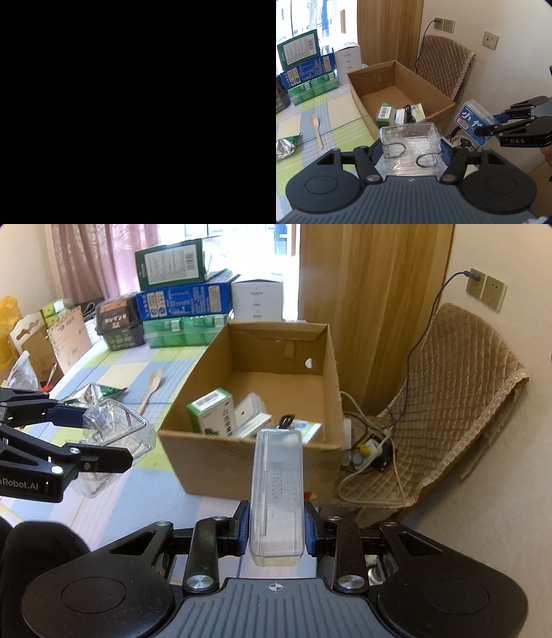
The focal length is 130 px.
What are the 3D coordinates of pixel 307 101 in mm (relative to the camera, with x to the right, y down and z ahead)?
(-505, -42, 470)

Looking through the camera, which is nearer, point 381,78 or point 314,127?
point 314,127

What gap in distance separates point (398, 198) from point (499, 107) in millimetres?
803

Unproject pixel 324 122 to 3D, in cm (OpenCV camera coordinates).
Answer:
(-33.2, 4.6, 40.8)

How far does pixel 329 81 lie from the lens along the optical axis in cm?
50.5

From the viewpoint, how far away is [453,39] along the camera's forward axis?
710 millimetres

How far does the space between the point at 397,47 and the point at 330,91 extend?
1.869ft

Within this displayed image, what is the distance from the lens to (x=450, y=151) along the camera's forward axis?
10.4 cm

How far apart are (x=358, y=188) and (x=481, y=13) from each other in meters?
0.82

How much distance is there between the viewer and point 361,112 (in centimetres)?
40.5

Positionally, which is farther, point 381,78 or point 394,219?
point 381,78

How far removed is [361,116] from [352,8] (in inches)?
27.67

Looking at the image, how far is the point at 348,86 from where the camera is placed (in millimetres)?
579

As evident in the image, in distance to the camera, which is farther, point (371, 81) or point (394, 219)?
point (371, 81)

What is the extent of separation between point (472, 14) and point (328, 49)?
789 mm

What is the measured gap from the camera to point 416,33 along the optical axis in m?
0.88

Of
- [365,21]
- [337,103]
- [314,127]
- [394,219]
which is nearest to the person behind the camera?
[394,219]

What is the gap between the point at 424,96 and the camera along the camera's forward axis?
44.5cm

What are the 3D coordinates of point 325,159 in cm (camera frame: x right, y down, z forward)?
(-6.1, 3.5, 7.2)

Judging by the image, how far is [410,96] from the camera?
52.2 centimetres

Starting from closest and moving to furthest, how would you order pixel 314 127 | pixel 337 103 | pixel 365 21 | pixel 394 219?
pixel 394 219
pixel 314 127
pixel 337 103
pixel 365 21

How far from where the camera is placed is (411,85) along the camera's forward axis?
0.48m

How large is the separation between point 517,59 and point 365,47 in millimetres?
894
